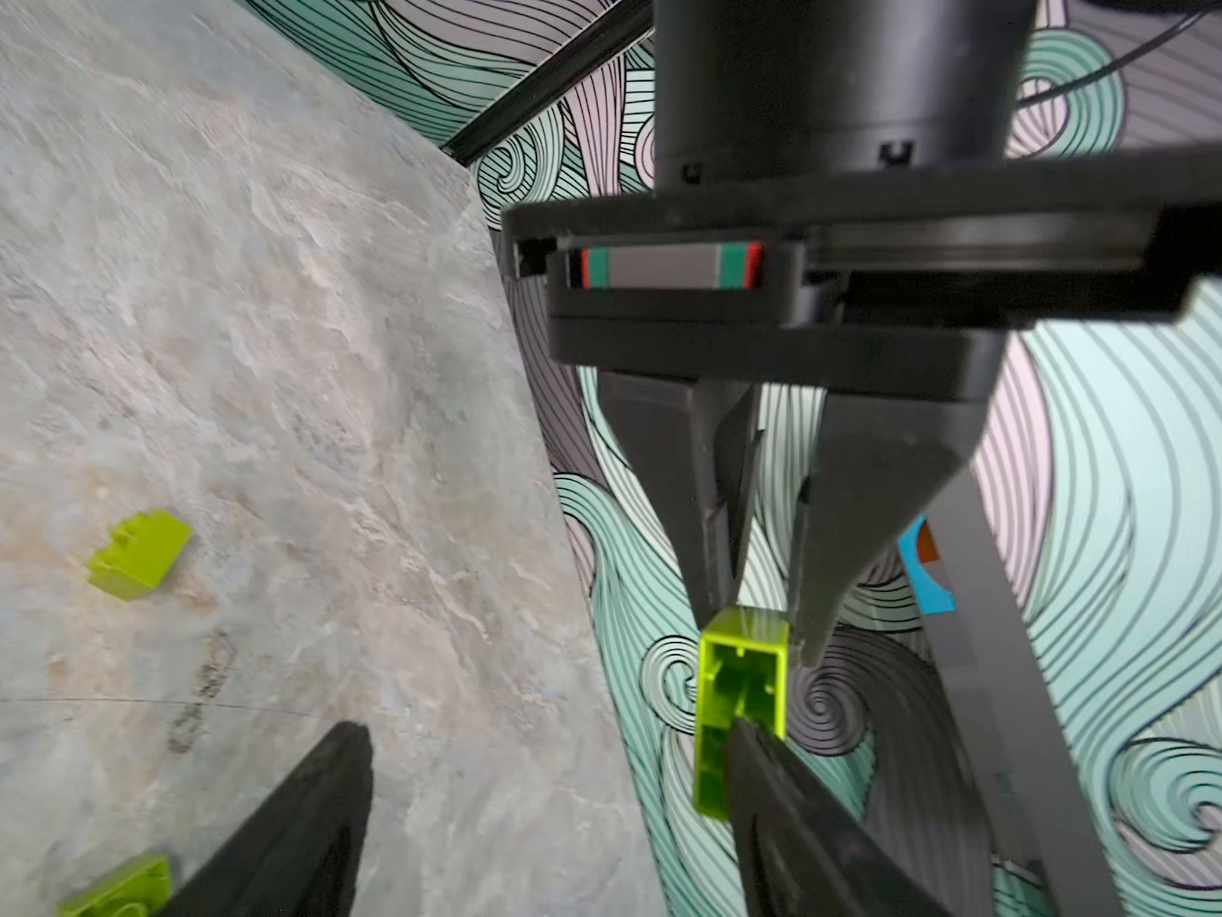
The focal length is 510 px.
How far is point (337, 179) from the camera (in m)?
0.464
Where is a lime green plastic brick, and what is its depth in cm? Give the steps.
Pixel: (745, 638)
Endpoints: (697, 712), (785, 714)
Span in pixels = √((785 − 697)² + (714 − 712)²) = 88 px
Physical span ≈ 1.7 cm
Depth = focal length × physical span ÷ span in pixels = 510 × 1.7 ÷ 88 = 9.9 cm
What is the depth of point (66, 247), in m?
0.272
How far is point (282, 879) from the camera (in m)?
0.070
